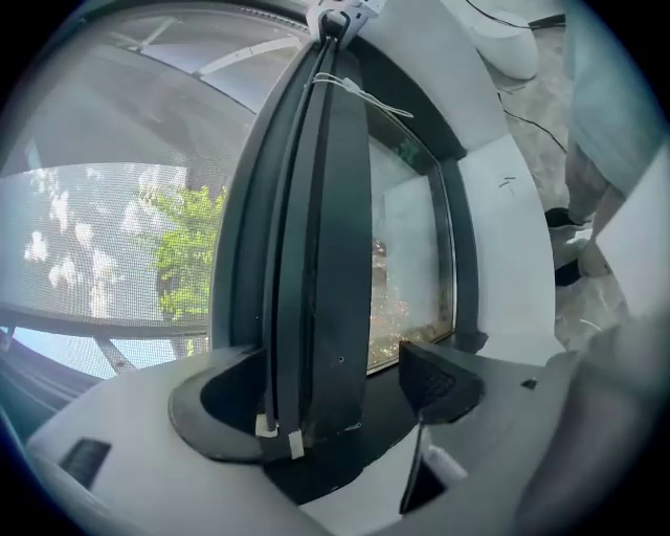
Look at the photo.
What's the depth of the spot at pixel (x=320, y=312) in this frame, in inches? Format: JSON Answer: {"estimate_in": 4.7}
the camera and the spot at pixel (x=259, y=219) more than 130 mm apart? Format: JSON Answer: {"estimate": false}
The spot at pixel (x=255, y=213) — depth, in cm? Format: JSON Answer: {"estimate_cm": 8.9}
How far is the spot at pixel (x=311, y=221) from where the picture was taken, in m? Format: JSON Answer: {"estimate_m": 0.115}
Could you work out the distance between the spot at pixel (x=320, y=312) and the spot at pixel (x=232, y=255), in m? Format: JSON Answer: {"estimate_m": 0.073}
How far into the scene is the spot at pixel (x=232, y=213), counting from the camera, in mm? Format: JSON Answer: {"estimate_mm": 83}
